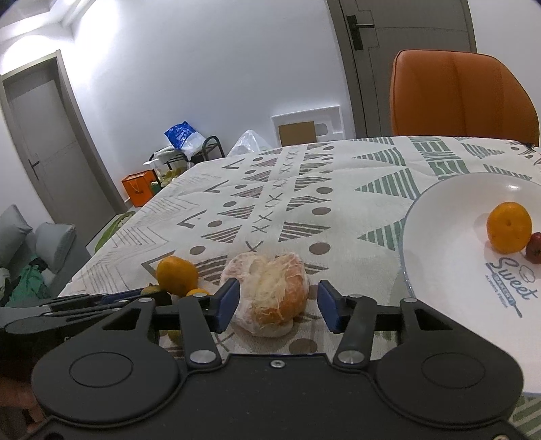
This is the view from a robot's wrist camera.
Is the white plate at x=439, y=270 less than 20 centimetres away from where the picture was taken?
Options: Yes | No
Yes
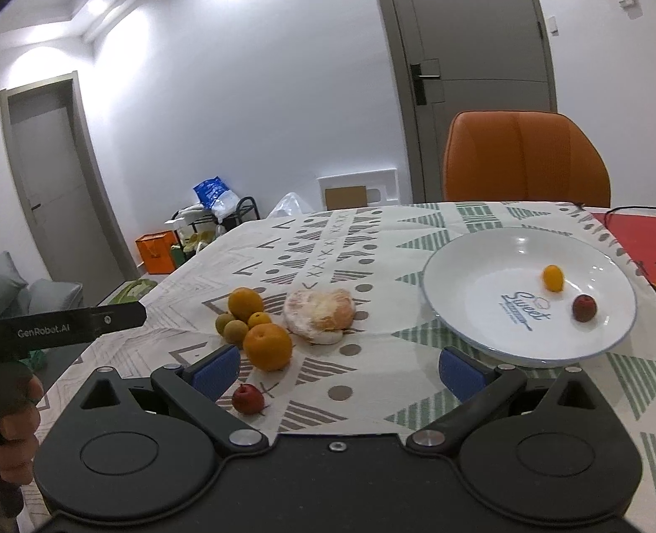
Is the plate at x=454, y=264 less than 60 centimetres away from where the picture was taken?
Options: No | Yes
Yes
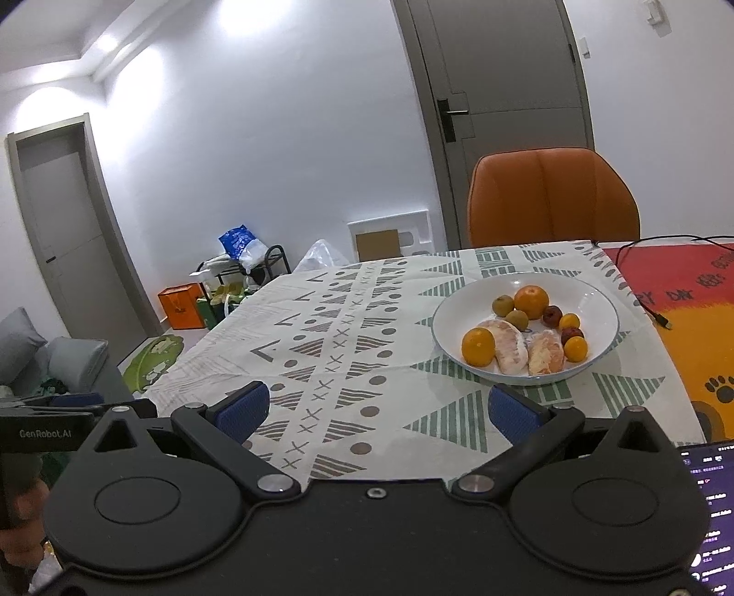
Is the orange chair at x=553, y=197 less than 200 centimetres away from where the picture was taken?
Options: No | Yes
Yes
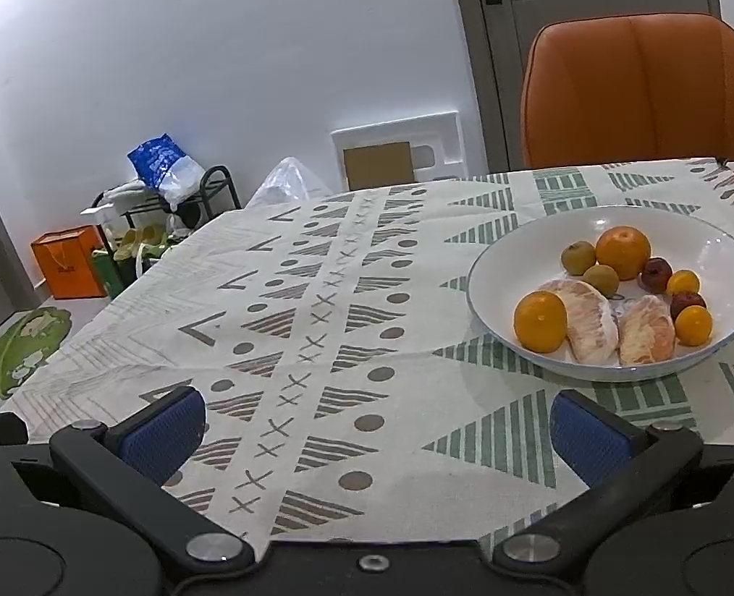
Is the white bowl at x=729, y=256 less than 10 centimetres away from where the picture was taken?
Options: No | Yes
No
